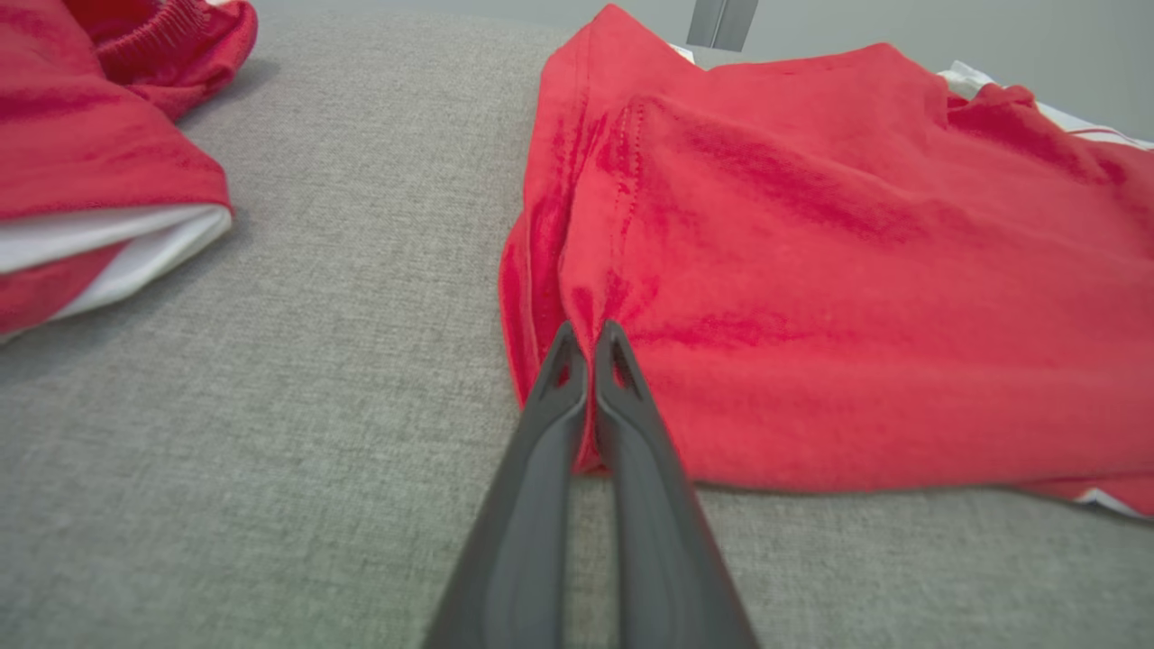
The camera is 0.097m above the tabletop.
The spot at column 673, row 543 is 0.032m above the tabletop.
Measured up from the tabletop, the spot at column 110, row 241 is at 0.019m.
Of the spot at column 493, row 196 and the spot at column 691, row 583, the spot at column 493, row 196 is lower.
